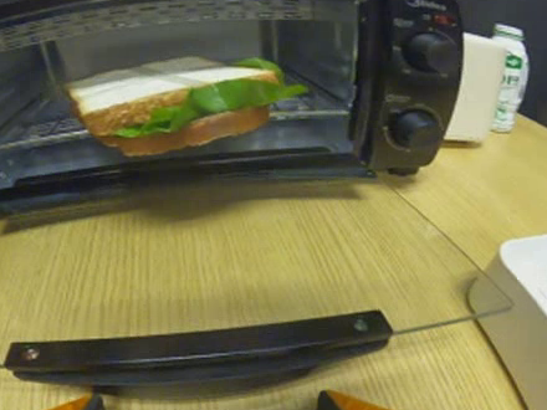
distance the door handle @ (199, 346) to the surface at (208, 189)	17.1 cm.
farther from camera (the surface at (198, 395) vs the sandwich @ (182, 104))	The sandwich @ (182, 104).
camera depth of the door handle @ (199, 346)	15.6 cm.
distance from camera to the toaster oven @ (415, 82)	25.9 cm.
